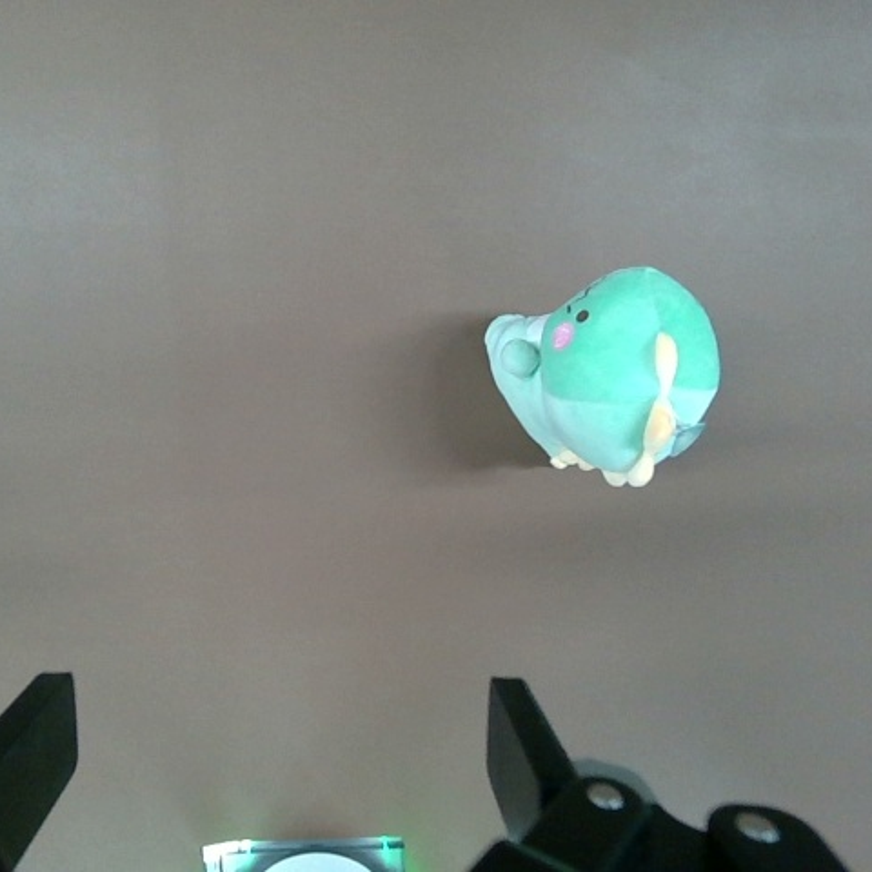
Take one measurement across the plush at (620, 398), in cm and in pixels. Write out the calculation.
Actual size ≈ 12.1 cm
Edges: (580, 293), (651, 477)
Size in the image = √((651 - 580)² + (477 - 293)²) = 197 px
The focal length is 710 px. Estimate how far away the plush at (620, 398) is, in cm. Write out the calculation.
Distance from the camera = focal length · actual size / size in the image = 710 · 12.1 / 197 = 43.6 cm
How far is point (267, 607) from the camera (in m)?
0.628
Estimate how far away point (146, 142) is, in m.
0.537
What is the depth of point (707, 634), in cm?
63.9
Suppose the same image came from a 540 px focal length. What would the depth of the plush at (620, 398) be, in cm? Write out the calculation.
Distance from the camera = focal length · actual size / size in the image = 540 · 12.1 / 197 = 33.2 cm
